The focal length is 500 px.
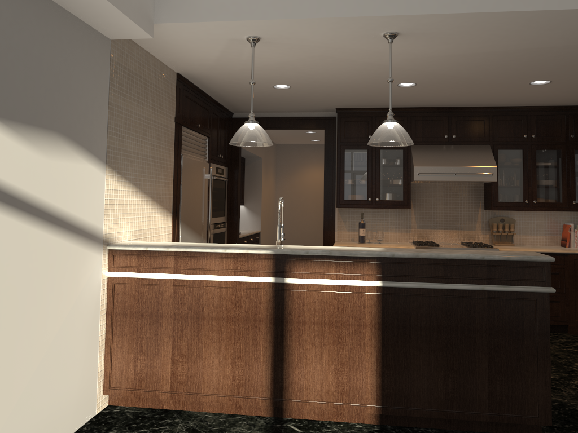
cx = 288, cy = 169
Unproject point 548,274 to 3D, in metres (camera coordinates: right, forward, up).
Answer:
(1.57, 3.01, -0.63)

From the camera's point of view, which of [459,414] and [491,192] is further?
[491,192]

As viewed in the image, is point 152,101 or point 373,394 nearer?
point 373,394

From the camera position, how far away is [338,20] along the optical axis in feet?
10.7

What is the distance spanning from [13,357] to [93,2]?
190 centimetres

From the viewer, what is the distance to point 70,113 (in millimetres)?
2932

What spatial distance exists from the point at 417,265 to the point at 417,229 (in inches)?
131

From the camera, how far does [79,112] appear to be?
3.02m

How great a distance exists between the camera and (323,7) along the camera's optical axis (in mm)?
3223

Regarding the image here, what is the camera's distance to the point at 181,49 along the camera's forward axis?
13.0 ft

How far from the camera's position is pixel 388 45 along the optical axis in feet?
12.3

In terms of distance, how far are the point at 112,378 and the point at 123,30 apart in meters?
2.30

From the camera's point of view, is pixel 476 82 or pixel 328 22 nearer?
pixel 328 22

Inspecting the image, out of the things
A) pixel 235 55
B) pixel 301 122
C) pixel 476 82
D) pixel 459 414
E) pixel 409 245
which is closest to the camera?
pixel 459 414

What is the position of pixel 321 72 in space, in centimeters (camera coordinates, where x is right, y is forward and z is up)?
(30, 456, 89)

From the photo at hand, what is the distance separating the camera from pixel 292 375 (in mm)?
3175

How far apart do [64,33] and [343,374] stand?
2.65m

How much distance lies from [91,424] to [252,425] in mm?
1004

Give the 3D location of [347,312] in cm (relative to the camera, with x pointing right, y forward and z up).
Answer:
(37, 316, -91)

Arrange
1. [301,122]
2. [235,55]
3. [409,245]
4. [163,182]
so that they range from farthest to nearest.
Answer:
[301,122]
[409,245]
[163,182]
[235,55]

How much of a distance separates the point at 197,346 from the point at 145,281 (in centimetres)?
56

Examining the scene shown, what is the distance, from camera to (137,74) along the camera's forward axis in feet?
12.5

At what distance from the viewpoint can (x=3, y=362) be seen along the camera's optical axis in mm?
2378
